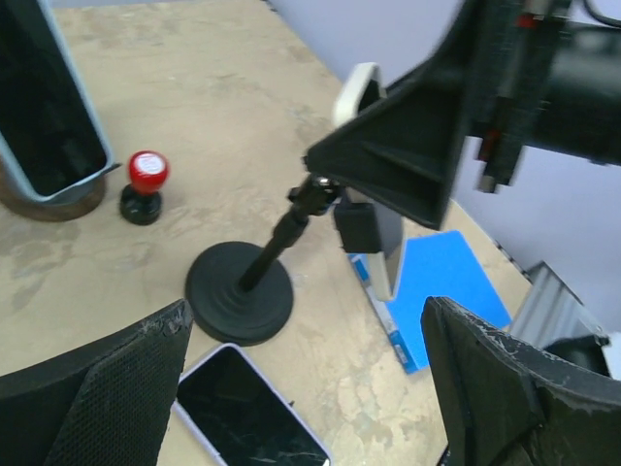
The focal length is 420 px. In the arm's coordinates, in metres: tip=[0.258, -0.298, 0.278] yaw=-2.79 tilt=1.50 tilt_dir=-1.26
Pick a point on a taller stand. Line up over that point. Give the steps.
Taller stand: pixel (238, 282)
Spot straight below the gripper: (184, 448)
Error right in the picture ~ 0.017 m
Error up in the picture ~ 0.151 m
Picture right, in the arm's axes = (cos(yaw), sin(yaw)) = (cos(-2.79), sin(-2.79)) = (-0.939, -0.344)
Picture up, in the arm's axes = (-sin(yaw), cos(yaw)) = (0.344, -0.939)
Move = error right * picture right + error up * picture up = 0.017 * (-0.939, -0.344) + 0.151 * (0.344, -0.939) = (0.036, -0.148) m
Goal = tip + move = (0.258, -0.298) + (0.036, -0.148) = (0.294, -0.446) m
Length of the move = sqrt(0.036**2 + (-0.148)**2) = 0.152 m
Lined up to begin with (within 0.02 m)? 0.152 >= 0.02, so no
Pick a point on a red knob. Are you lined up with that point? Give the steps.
Red knob: pixel (149, 169)
Spot straight below the gripper: (184, 448)
Error right in the picture ~ -0.088 m
Error up in the picture ~ 0.204 m
Picture right, in the arm's axes = (cos(yaw), sin(yaw)) = (cos(-2.79), sin(-2.79)) = (-0.939, -0.344)
Picture up, in the arm's axes = (-sin(yaw), cos(yaw)) = (0.344, -0.939)
Move = error right * picture right + error up * picture up = -0.088 * (-0.939, -0.344) + 0.204 * (0.344, -0.939) = (0.153, -0.161) m
Goal = tip + move = (0.258, -0.298) + (0.153, -0.161) = (0.411, -0.459) m
Length of the move = sqrt(0.153**2 + (-0.161)**2) = 0.222 m
Lined up (within 0.02 m)? 0.222 >= 0.02, so no
